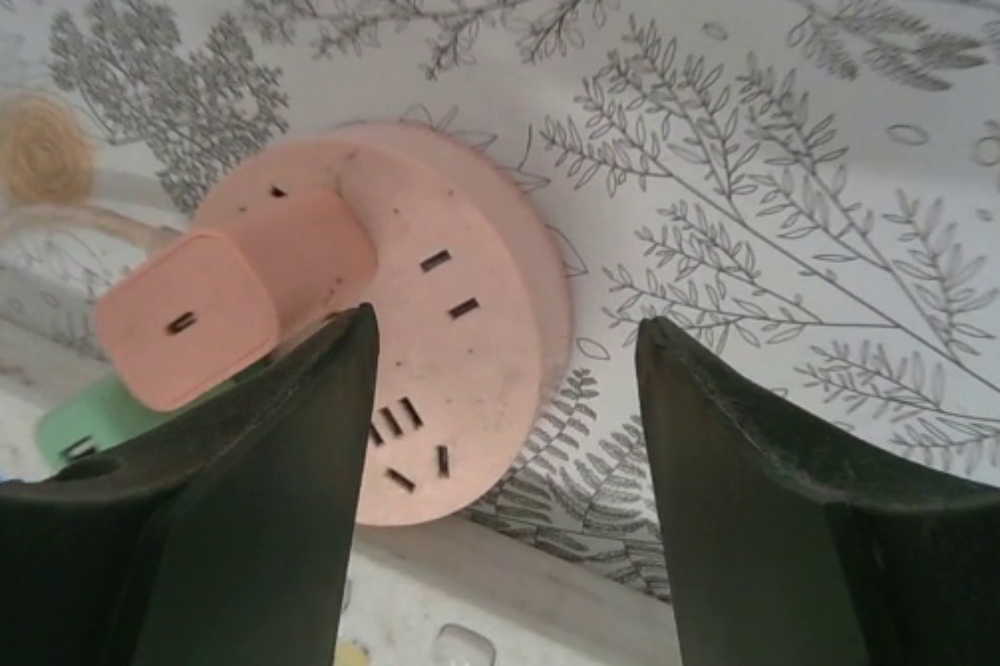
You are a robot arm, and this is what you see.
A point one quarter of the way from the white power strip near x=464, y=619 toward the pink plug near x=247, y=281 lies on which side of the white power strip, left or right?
left
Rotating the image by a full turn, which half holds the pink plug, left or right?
left
